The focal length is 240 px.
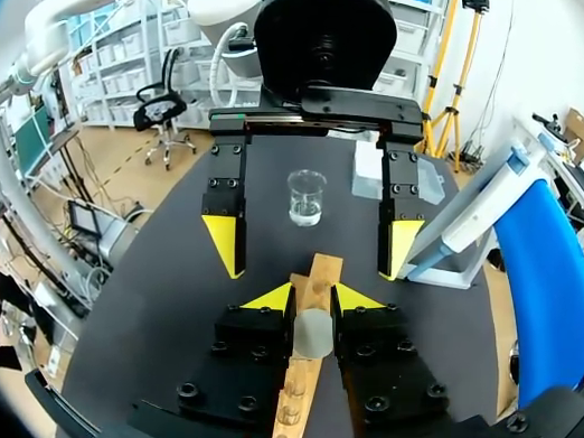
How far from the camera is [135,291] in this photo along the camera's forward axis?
12.95 inches

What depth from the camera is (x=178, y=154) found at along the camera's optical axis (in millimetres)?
1958

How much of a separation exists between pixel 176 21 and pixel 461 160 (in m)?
3.058

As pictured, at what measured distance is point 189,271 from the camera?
36.5 centimetres

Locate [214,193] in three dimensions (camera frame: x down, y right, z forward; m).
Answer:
(-0.014, -0.044, 0.129)

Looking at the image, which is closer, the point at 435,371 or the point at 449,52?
the point at 435,371

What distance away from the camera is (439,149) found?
1645mm

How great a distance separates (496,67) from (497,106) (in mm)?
430

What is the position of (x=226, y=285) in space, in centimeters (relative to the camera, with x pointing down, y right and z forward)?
(10.4, -10.4, 35.3)

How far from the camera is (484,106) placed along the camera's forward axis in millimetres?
1543

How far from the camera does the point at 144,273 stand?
13.93 inches

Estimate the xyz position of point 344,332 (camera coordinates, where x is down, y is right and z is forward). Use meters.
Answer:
(0.043, 0.019, 0.080)

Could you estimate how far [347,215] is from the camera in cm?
44.9

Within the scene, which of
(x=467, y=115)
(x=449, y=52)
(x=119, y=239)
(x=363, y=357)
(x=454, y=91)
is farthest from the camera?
(x=467, y=115)

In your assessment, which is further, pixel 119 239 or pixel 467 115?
pixel 467 115

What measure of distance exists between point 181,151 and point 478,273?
2.280 metres

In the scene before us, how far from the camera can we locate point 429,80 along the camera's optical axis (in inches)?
47.16

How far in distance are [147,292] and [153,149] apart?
204.4 centimetres

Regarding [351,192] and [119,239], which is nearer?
[351,192]

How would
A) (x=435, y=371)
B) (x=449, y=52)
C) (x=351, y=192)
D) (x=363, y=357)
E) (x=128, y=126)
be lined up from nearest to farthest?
1. (x=363, y=357)
2. (x=435, y=371)
3. (x=351, y=192)
4. (x=449, y=52)
5. (x=128, y=126)

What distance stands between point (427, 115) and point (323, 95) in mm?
1675

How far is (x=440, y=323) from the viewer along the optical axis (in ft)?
0.954

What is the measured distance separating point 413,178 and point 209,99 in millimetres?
2384
